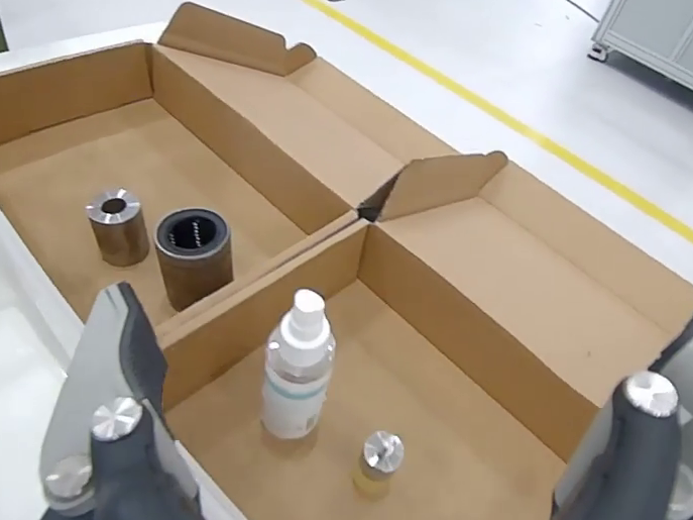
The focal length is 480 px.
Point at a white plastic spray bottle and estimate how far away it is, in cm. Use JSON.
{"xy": [300, 367], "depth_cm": 26.4}
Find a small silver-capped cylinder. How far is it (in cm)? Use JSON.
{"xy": [379, 459], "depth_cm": 28.9}
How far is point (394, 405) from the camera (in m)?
0.362
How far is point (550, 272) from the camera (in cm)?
46.9
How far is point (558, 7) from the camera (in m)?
3.269
